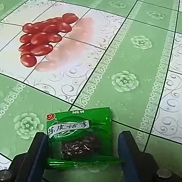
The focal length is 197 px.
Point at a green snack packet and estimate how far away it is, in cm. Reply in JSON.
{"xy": [79, 138], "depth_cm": 11.1}
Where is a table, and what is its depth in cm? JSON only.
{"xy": [140, 45], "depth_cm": 19.0}
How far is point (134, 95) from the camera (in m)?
0.151
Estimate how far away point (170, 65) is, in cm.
17.1
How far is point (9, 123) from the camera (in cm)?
13.7
